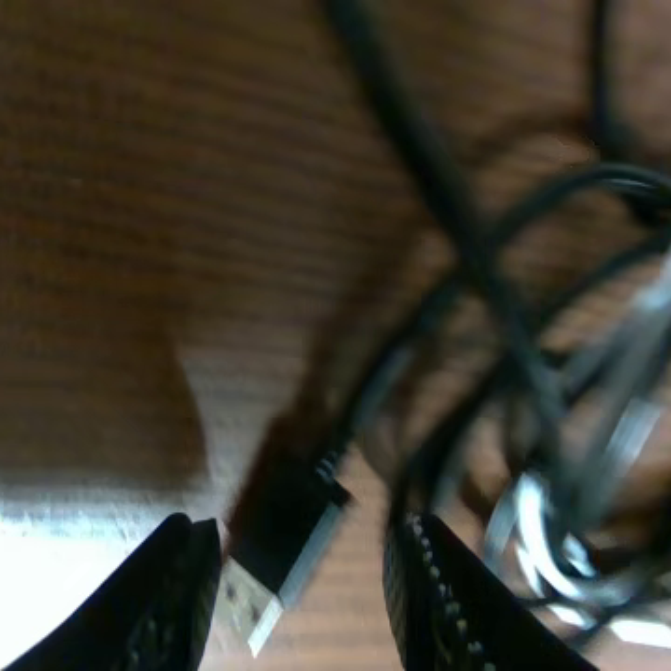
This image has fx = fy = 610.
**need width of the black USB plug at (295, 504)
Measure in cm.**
1.5cm

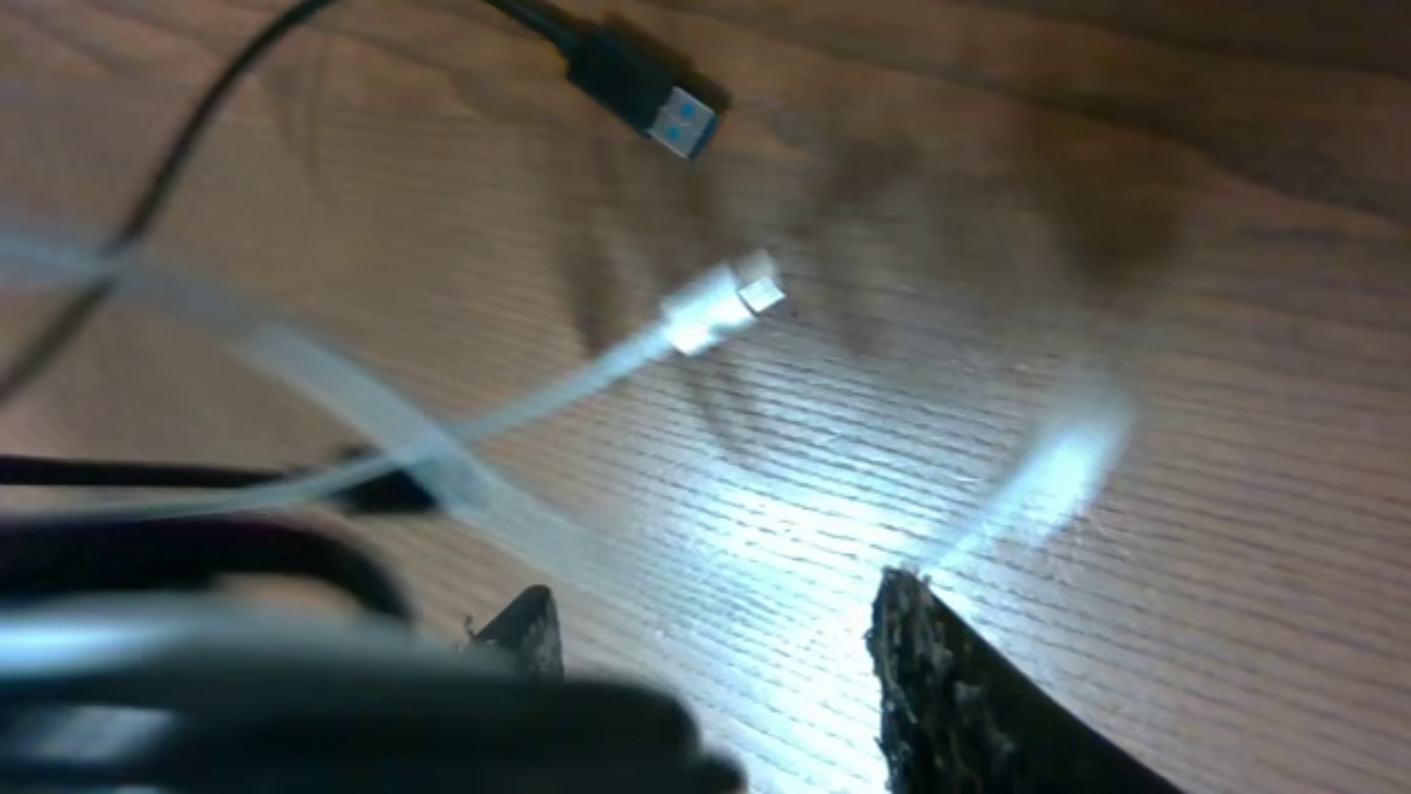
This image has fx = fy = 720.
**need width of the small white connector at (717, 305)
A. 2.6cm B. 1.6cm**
B. 1.6cm

